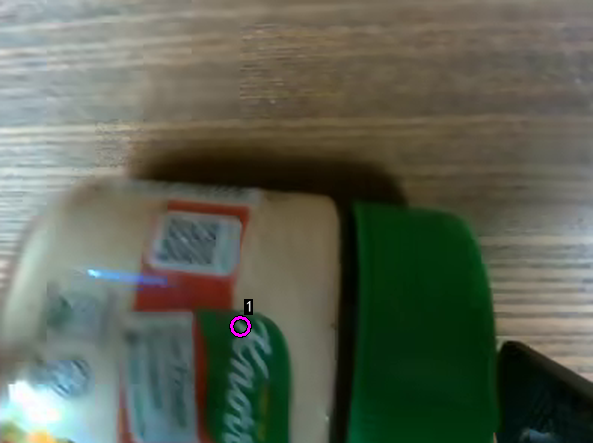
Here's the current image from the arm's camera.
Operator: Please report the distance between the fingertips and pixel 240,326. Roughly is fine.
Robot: 2 cm.
